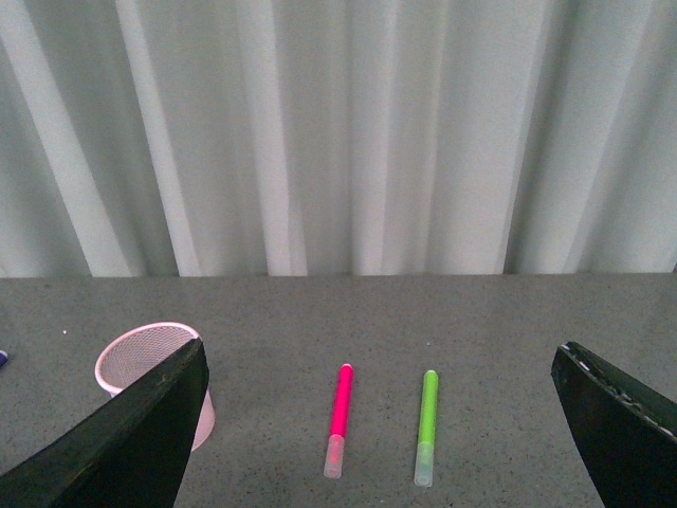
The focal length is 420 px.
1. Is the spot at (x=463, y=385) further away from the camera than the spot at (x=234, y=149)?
No.
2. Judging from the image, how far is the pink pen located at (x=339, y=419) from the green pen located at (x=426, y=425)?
~9 centimeters.
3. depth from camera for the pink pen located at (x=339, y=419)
~42 centimeters.
